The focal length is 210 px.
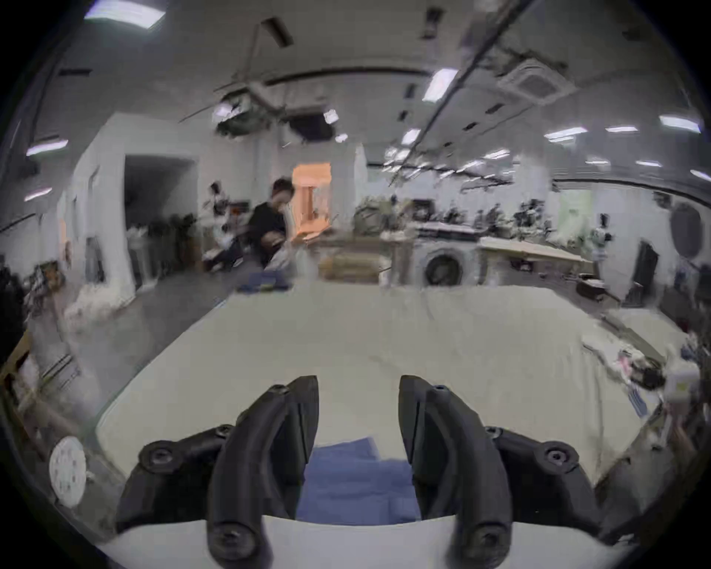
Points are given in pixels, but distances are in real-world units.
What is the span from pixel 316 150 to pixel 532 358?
695.1 cm

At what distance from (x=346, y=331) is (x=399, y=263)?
1161 millimetres

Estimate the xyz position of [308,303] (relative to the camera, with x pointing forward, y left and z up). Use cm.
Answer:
(88.7, 20.3, -7.9)

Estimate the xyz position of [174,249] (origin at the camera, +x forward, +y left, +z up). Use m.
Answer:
(3.405, 3.904, 0.769)

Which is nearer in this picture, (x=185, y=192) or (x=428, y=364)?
(x=428, y=364)

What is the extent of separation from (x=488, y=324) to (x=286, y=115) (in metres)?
5.844

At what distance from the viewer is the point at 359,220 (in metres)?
1.797

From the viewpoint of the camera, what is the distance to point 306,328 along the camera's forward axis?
706 millimetres

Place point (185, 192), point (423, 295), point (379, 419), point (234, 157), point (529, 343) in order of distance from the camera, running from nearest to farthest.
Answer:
point (379, 419), point (529, 343), point (423, 295), point (185, 192), point (234, 157)

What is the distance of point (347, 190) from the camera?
597.8 centimetres

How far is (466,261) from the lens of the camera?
1.614m

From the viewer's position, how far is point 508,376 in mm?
500

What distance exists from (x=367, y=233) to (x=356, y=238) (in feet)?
0.482

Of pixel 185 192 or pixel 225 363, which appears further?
pixel 185 192

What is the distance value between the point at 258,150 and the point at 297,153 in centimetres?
124.8

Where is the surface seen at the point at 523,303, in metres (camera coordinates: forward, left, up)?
(1.015, -1.011, -0.113)

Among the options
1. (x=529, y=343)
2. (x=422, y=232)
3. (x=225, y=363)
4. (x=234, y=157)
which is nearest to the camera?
(x=225, y=363)

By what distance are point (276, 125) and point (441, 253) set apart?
6.161m

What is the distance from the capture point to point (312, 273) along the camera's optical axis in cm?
183.1

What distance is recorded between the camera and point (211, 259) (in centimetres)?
308.6

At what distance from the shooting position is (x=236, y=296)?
0.869 metres

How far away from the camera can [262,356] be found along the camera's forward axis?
0.546 metres

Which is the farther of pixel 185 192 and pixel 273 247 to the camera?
pixel 185 192
